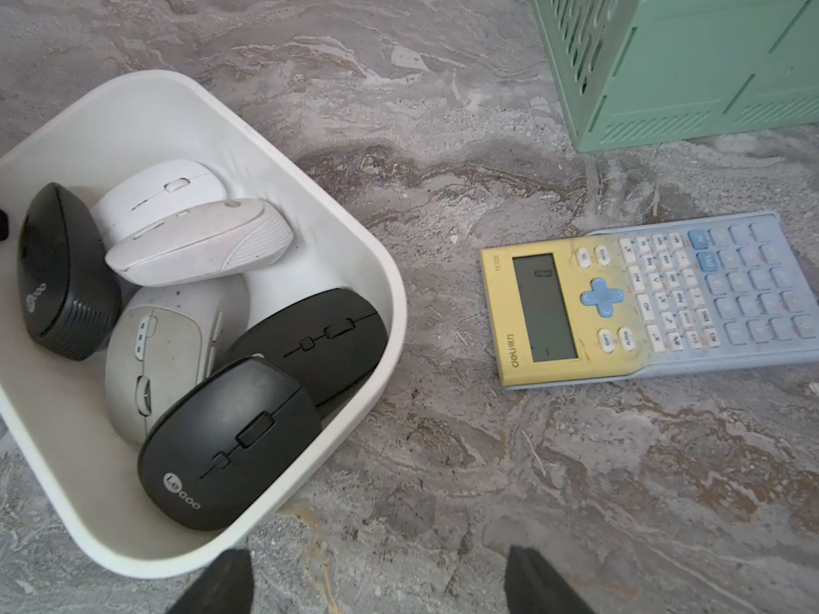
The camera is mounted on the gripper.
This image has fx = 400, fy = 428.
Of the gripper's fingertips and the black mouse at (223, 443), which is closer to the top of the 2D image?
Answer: The black mouse at (223, 443) is closer to the top edge than the gripper's fingertips.
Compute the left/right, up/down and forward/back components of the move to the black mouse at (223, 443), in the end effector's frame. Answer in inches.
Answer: It's 2.7 inches to the left, 1.0 inches down and 2.8 inches forward.
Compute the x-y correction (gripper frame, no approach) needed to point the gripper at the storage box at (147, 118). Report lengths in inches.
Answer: The sideways and vertical offset from the gripper's axis to the storage box at (147, 118) is 5.7 inches to the left and 3.6 inches up.
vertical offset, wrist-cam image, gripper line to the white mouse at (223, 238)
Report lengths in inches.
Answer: Shift 1.4 inches up to line up.
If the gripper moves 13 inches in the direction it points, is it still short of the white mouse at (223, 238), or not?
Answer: no
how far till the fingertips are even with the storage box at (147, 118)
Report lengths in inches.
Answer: About 8.4 inches, forward only.
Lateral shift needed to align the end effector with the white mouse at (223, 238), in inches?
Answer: Roughly 3.5 inches to the left.
